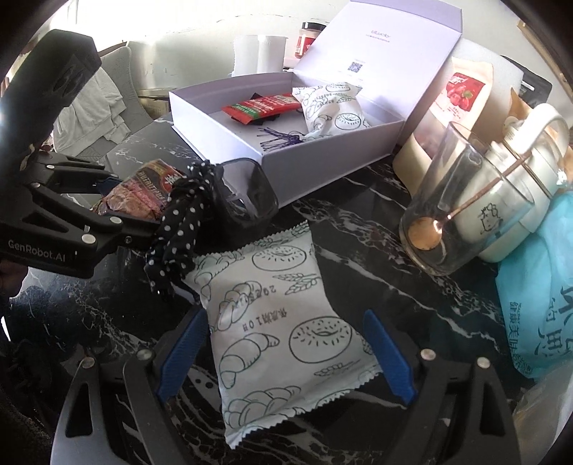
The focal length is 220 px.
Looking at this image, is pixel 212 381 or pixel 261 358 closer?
pixel 261 358

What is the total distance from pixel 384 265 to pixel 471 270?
0.121 m

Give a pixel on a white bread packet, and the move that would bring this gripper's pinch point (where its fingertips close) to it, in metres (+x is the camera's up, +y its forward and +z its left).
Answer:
(286, 315), offset (0.007, -0.037, 0.000)

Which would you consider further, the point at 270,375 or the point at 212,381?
the point at 212,381

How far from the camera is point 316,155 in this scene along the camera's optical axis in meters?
0.164

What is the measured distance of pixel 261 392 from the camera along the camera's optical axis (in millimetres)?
77

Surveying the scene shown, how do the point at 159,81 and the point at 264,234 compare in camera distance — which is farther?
the point at 159,81

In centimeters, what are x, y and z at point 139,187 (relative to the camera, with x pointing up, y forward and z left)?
(4.2, 12.5, 10.2)

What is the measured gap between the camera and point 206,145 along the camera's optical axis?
190 millimetres

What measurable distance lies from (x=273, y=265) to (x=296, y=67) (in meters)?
0.386

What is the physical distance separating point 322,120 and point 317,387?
23.9 cm

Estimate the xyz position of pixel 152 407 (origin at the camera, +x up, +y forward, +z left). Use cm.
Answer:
(-4.7, 4.2, 3.9)

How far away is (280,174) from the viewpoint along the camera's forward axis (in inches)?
6.07

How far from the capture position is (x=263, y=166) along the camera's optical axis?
13.7 cm

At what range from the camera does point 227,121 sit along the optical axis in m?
0.266

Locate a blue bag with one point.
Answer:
(537, 297)

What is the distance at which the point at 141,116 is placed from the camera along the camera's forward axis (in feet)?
2.148

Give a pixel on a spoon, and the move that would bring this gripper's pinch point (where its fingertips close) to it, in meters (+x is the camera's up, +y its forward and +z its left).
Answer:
(425,233), offset (0.048, 0.025, -0.114)

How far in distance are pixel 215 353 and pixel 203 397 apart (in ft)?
0.141

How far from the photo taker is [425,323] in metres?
0.140
